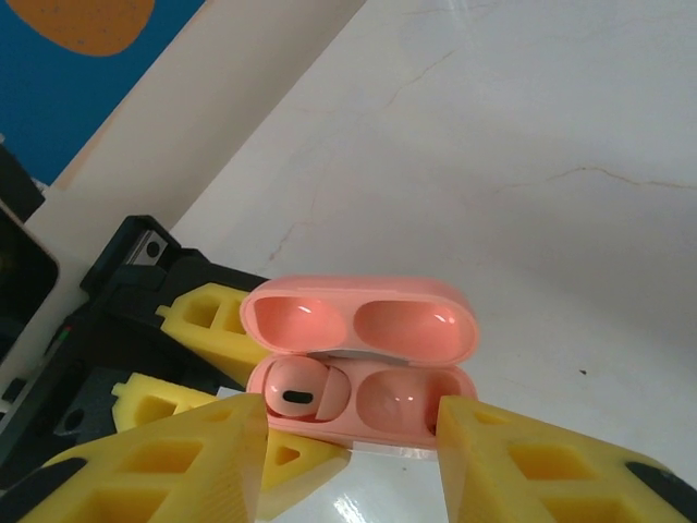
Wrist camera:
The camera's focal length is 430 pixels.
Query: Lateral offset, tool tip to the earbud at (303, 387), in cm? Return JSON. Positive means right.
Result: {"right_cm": -1.2}
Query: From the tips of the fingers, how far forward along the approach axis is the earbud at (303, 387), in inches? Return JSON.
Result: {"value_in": 0.5}
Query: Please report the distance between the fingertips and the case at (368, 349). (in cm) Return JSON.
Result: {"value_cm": 1.7}
